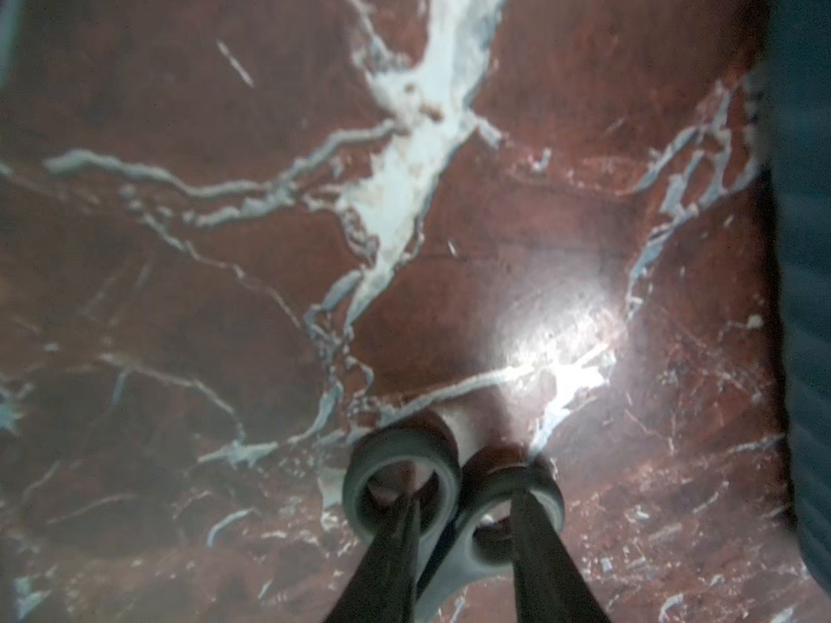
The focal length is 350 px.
Getting the TCP in line with the scissors takes 1 mm left and 17 mm down.
